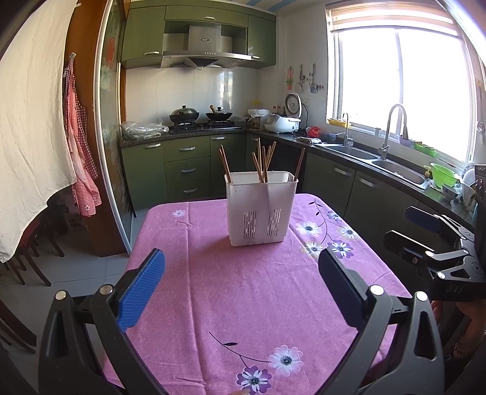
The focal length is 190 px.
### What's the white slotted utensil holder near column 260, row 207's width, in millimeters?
136

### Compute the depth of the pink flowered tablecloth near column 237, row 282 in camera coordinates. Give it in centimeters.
32.7

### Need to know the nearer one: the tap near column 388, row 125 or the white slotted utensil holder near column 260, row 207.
white slotted utensil holder

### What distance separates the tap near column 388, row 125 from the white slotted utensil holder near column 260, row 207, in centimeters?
120.2

